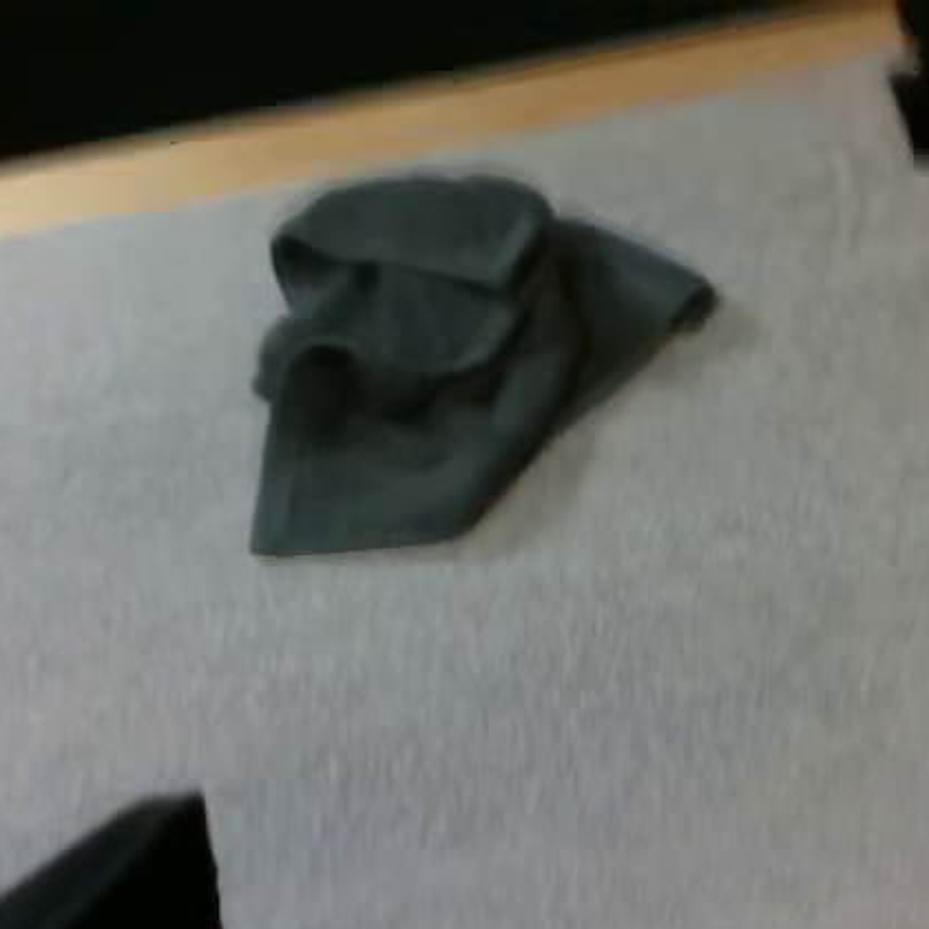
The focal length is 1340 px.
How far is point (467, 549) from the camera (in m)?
0.544
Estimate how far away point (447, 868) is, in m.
0.460
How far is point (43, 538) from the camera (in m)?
0.581
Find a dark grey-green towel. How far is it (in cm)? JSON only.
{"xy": [458, 319], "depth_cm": 58.3}
